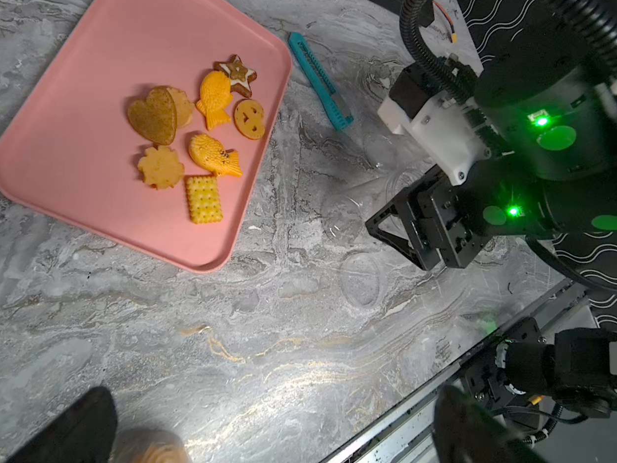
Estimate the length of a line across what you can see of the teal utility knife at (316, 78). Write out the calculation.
Physical span ≈ 14.2 cm
Opposite edges: (289, 34), (346, 127)
Apparent span = √((346 - 289)² + (127 - 34)²) = 109 px
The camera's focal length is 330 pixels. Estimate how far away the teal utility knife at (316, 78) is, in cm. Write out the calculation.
Depth = focal length · physical span / apparent span = 330 · 14.2 / 109 = 43.0 cm
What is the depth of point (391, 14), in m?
0.587
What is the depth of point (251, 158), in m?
0.390
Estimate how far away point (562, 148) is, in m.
0.179
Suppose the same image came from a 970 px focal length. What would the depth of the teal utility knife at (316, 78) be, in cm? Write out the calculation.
Depth = focal length · physical span / apparent span = 970 · 14.2 / 109 = 126.4 cm
